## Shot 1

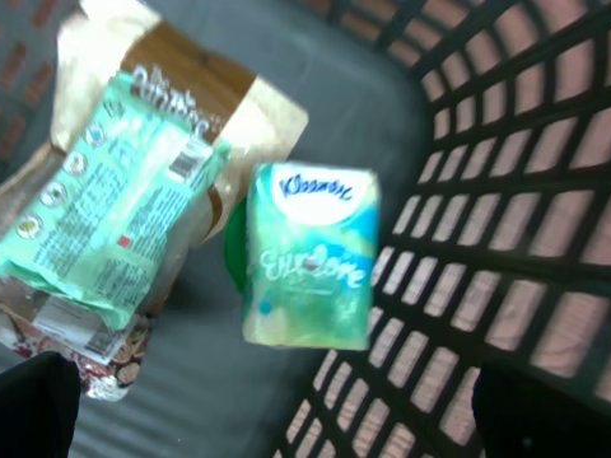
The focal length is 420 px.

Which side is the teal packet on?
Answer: Left.
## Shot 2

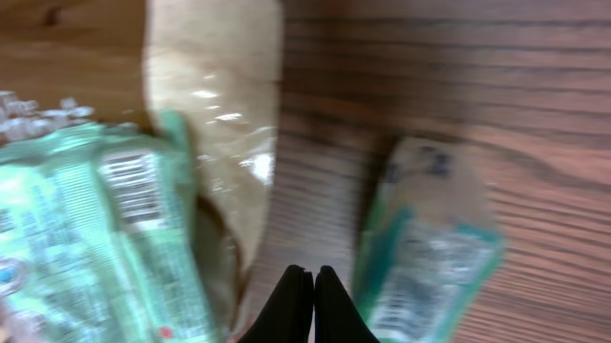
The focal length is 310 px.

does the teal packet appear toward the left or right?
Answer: Right.
